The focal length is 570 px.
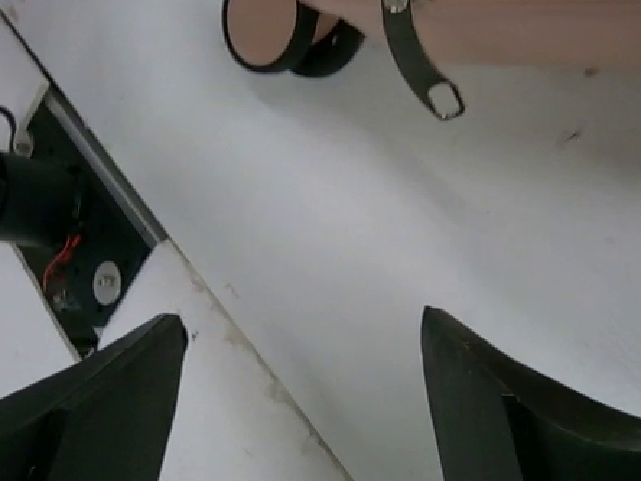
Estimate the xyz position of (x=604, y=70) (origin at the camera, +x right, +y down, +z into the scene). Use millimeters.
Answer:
(113, -68, 227)

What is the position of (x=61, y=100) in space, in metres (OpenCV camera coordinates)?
(-0.213, -0.115, 0.467)

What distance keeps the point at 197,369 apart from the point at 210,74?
18.4 cm

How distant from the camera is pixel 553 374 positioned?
8.85 inches

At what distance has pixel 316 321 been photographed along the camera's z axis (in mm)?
294

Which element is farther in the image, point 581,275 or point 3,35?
point 3,35

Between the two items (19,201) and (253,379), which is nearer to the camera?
(253,379)

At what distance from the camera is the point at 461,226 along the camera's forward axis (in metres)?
0.255

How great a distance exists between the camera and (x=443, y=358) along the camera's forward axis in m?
0.124

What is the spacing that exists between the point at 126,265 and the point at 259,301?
116 millimetres

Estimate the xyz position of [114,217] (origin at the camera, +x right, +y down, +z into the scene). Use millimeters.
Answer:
(-142, -16, 395)

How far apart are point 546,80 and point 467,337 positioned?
16.4cm

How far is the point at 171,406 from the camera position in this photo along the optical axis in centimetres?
13.5

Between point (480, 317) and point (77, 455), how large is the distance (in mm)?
191

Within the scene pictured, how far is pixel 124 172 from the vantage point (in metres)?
0.403

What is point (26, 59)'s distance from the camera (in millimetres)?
503

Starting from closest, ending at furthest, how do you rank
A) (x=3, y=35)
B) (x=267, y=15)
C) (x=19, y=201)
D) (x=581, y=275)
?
(x=581, y=275) → (x=267, y=15) → (x=19, y=201) → (x=3, y=35)

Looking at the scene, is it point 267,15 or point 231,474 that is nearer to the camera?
point 267,15

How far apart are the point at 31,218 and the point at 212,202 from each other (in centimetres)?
13.2

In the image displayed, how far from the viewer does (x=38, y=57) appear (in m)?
0.495

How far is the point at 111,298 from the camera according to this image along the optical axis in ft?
1.265

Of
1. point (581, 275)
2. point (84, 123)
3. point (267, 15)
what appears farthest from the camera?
point (84, 123)

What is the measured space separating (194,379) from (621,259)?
0.779 ft
